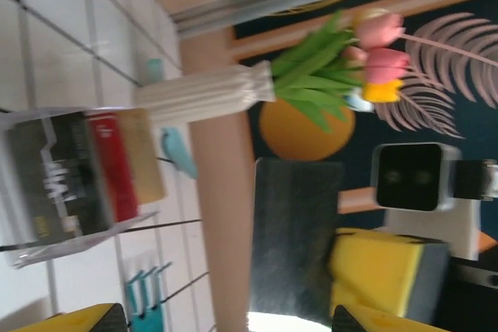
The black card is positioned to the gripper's left.
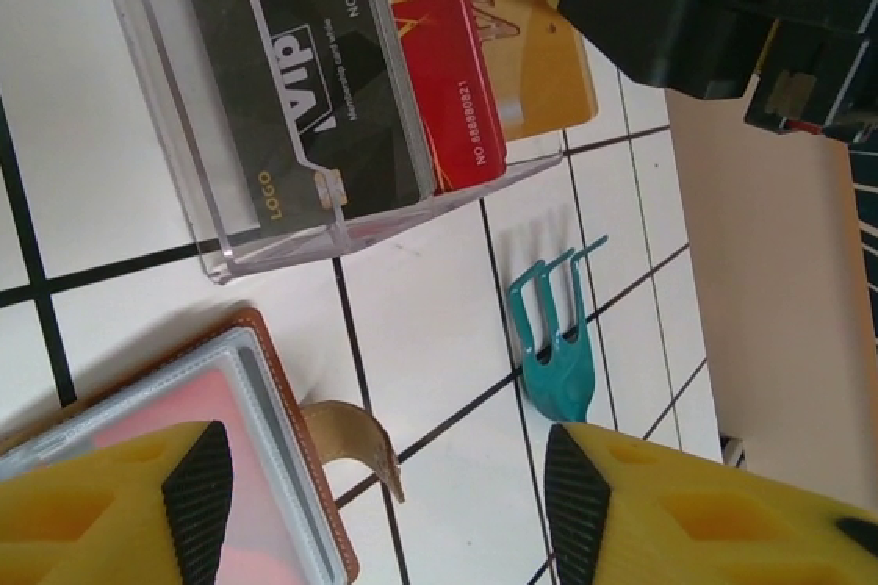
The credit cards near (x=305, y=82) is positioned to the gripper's left.
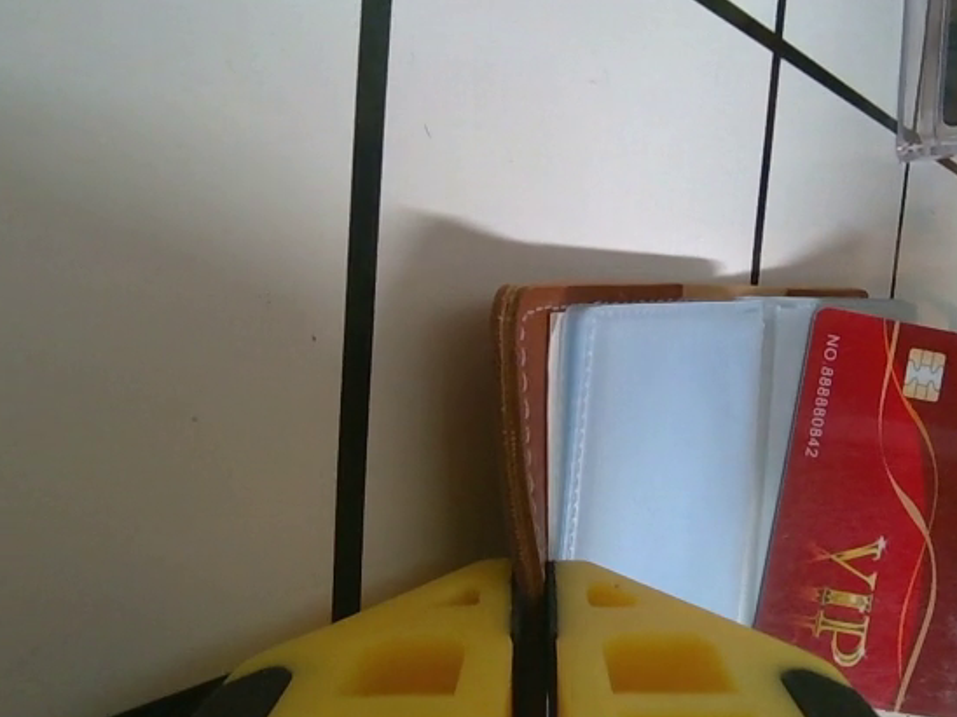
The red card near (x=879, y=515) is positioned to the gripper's right.
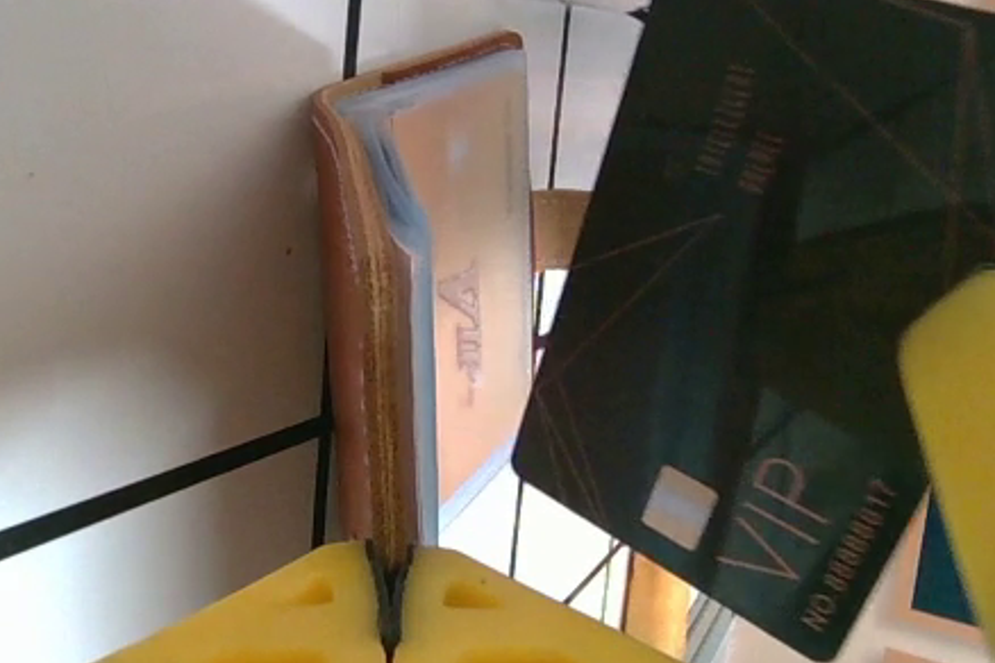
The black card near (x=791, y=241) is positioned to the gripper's right.
